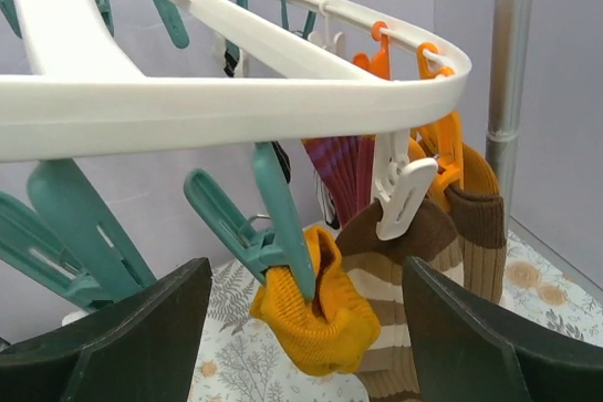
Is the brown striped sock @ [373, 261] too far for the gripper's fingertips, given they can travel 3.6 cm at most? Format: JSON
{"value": true}
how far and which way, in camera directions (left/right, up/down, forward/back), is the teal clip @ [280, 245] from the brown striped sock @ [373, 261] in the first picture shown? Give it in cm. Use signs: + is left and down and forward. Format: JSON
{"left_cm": 4.1, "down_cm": -1.4, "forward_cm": -7.9}
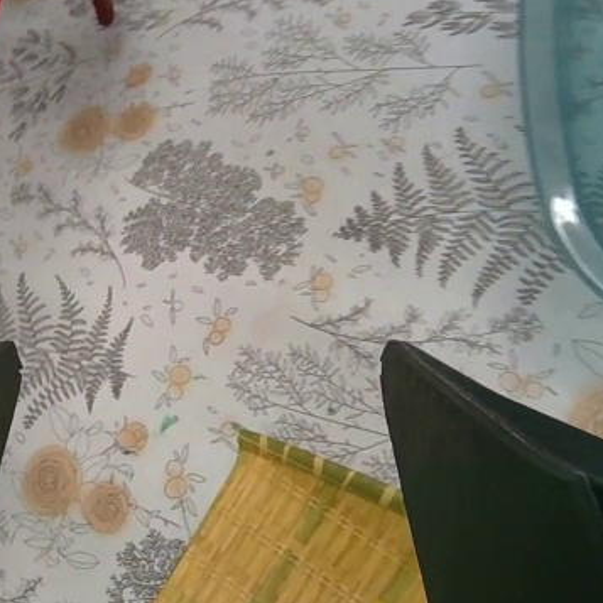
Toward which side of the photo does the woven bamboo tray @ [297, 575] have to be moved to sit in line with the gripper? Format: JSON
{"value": "left"}
